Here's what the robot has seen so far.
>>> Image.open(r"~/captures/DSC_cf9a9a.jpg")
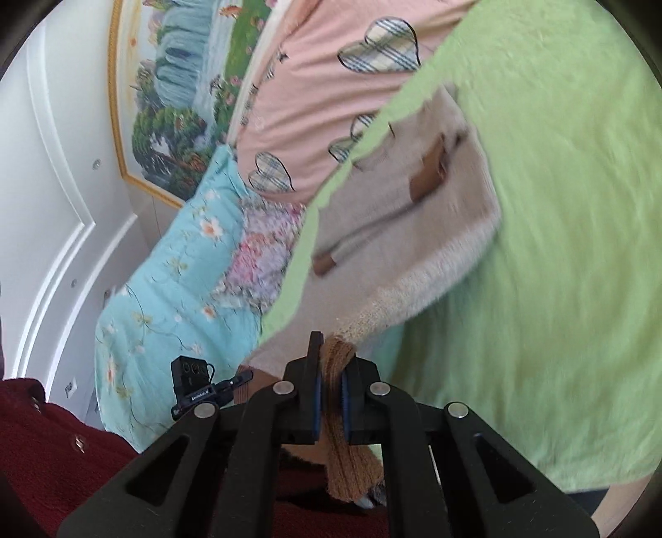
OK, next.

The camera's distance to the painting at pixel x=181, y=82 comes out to 31.3 inches.
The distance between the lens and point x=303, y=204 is 37.2 inches.
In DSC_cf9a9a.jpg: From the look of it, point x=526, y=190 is 5.3 inches from the camera.
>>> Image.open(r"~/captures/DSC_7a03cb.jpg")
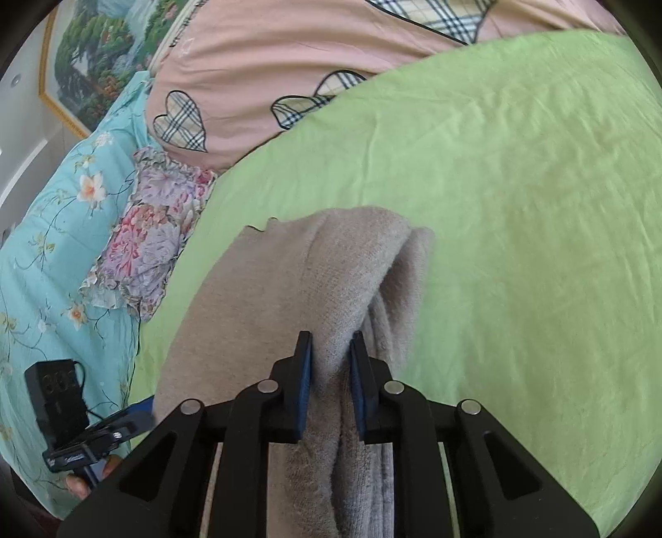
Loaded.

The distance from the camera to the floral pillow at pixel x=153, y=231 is 20.8 inches.
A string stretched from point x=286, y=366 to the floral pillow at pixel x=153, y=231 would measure 24.5 inches.
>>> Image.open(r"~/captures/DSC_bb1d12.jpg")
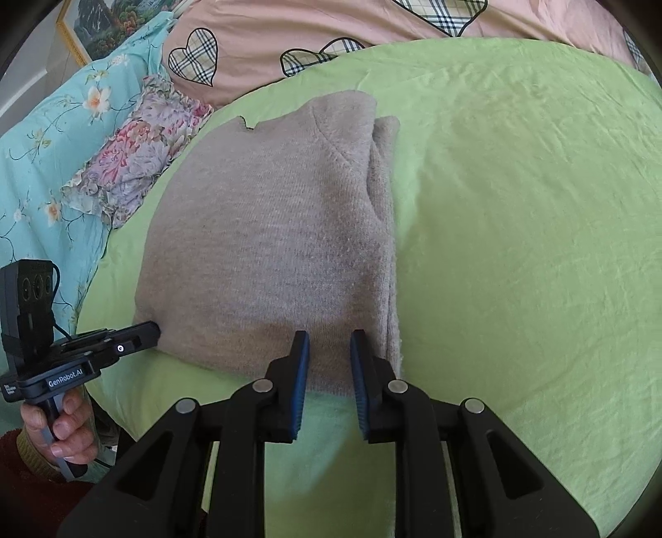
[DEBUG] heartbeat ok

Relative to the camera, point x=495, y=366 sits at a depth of 3.7 inches.
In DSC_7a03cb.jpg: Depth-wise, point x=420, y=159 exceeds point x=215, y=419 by 6.6 inches.
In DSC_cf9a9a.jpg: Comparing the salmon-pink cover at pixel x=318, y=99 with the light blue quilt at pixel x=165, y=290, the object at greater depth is the light blue quilt.
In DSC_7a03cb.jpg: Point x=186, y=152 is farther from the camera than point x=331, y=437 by 17.8 inches.
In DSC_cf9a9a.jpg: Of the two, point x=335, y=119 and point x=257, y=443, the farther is point x=335, y=119.
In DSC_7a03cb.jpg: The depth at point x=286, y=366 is 3.8 inches.
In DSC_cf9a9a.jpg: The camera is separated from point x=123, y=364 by 20.8 inches.
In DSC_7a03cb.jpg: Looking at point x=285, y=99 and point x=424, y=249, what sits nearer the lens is point x=424, y=249.
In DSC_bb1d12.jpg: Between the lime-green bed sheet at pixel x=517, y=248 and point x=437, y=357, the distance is 3.0 inches.
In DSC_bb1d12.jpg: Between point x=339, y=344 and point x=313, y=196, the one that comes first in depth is point x=339, y=344.
